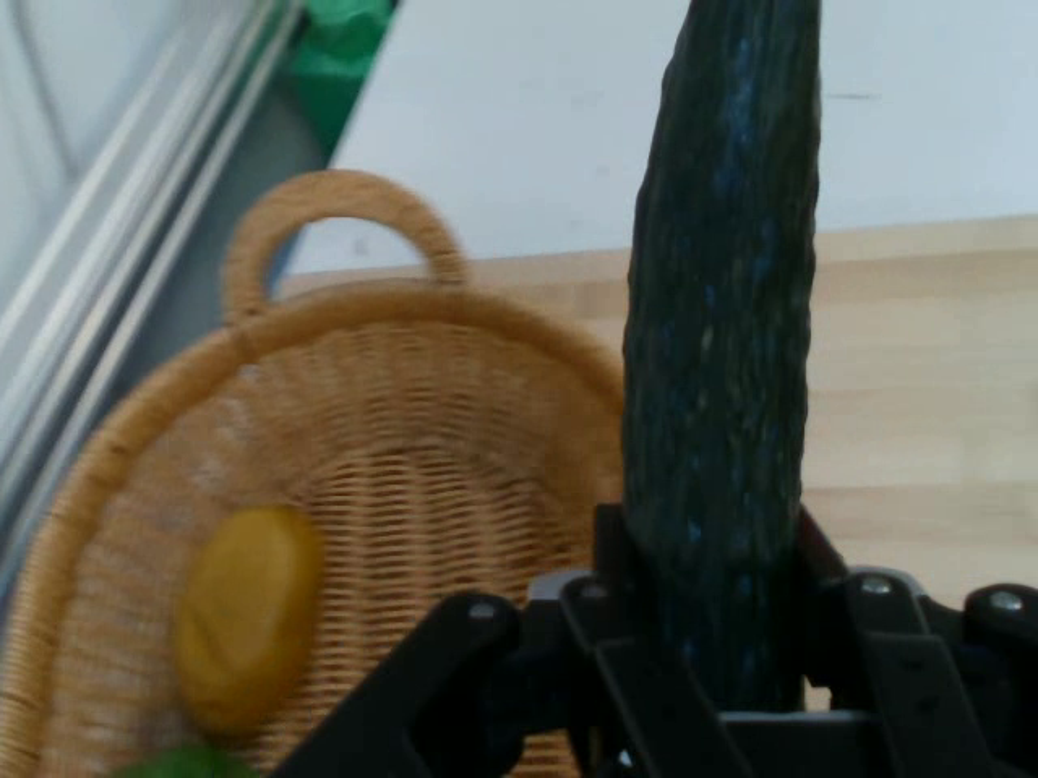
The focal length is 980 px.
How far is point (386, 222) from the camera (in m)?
0.401
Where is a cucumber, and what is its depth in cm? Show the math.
Pixel: (722, 373)
Edges: (623, 352), (806, 356)
Size in pixels = sqrt((806 - 623)**2 + (356 - 352)**2) = 183 px
Actual size ~ 2.9 cm
Distance = focal length * actual size / size in pixels = 980 * 2.9 / 183 = 15.5 cm
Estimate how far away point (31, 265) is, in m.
0.625
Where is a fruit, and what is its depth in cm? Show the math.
Pixel: (248, 616)
Edges: (222, 735), (268, 506)
Size in pixels = sqrt((268 - 222)**2 + (735 - 506)**2) = 234 px
Actual size ~ 8.8 cm
Distance = focal length * actual size / size in pixels = 980 * 8.8 / 234 = 36.9 cm
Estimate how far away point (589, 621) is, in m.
0.128
